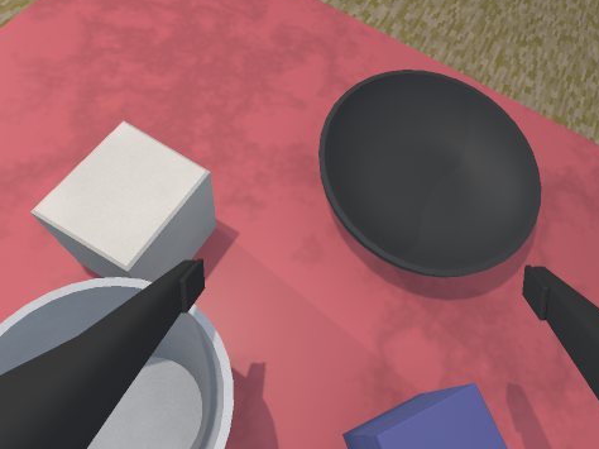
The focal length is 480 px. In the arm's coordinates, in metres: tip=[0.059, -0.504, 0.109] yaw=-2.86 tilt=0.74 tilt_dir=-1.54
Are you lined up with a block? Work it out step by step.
Block: at (132, 208)
Going straight down, the gripper lands at: (313, 338)
Offset right in the picture ≈ -0.085 m
Offset up in the picture ≈ 0.036 m
Picture right, in the arm's axes = (cos(yaw), sin(yaw)) = (cos(-2.86), sin(-2.86)) = (-0.961, -0.278)
Picture up, in the arm's axes = (-sin(yaw), cos(yaw)) = (0.278, -0.961)
Move = offset right · picture right + offset up · picture up = -0.085 · (-0.961, -0.278) + 0.036 · (0.278, -0.961) = (0.092, -0.011) m
Target = tip + move = (0.059, -0.504) + (0.092, -0.011) = (0.151, -0.515) m
Length of the move = √(0.092² + (-0.011)²) = 0.093 m
Lined up (within 0.02 m)? 0.093 ≥ 0.02, so no
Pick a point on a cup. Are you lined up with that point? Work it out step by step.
Cup: at (142, 421)
Going straight down, the gripper lands at: (313, 338)
Offset right in the picture ≈ -0.077 m
Offset up in the picture ≈ -0.041 m
Picture right, in the arm's axes = (cos(yaw), sin(yaw)) = (cos(-2.86), sin(-2.86)) = (-0.961, -0.278)
Picture up, in the arm's axes = (-sin(yaw), cos(yaw)) = (0.278, -0.961)
Move = offset right · picture right + offset up · picture up = -0.077 · (-0.961, -0.278) + (-0.041) · (0.278, -0.961) = (0.063, 0.061) m
Target = tip + move = (0.059, -0.504) + (0.063, 0.061) = (0.122, -0.443) m
Length of the move = √(0.063² + 0.061²) = 0.088 m
Lined up (within 0.02 m)? 0.088 ≥ 0.02, so no
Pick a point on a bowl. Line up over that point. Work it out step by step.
Bowl: at (429, 173)
Going straight down, the gripper lands at: (313, 338)
Offset right in the picture ≈ 0.069 m
Offset up in the picture ≈ 0.105 m
Picture right, in the arm's axes = (cos(yaw), sin(yaw)) = (cos(-2.86), sin(-2.86)) = (-0.961, -0.278)
Picture up, in the arm's axes = (-sin(yaw), cos(yaw)) = (0.278, -0.961)
Move = offset right · picture right + offset up · picture up = 0.069 · (-0.961, -0.278) + 0.105 · (0.278, -0.961) = (-0.037, -0.120) m
Target = tip + move = (0.059, -0.504) + (-0.037, -0.120) = (0.022, -0.624) m
Length of the move = √((-0.037)² + (-0.120)²) = 0.126 m
Lined up to begin with (within 0.02 m)? 0.126 ≥ 0.02, so no
